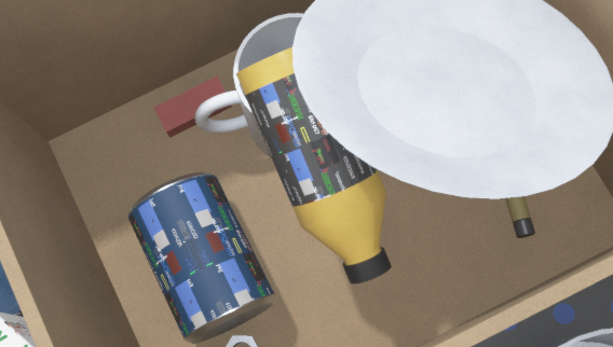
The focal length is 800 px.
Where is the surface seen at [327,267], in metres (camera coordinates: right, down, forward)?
(0.016, 0.074, 0.632)

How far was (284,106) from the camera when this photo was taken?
49.7 cm

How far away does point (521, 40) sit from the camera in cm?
53.7

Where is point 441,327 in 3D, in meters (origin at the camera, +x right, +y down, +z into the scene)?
(0.104, 0.118, 0.619)

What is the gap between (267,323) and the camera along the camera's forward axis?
622mm

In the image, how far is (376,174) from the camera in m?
0.519

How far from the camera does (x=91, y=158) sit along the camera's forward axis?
25.91 inches

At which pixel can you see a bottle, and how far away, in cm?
(318, 169), 50.0 cm

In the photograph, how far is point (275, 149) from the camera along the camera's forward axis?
1.676 feet

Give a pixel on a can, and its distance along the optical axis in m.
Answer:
[200,257], 0.561 m

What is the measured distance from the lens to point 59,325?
43.6 cm

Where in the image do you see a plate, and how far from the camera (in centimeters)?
(454, 81), 51.3 centimeters

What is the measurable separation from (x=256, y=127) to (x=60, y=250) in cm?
16.6

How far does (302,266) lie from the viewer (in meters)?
0.633

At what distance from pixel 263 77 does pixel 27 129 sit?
8.52 inches

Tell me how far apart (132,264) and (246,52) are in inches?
7.63
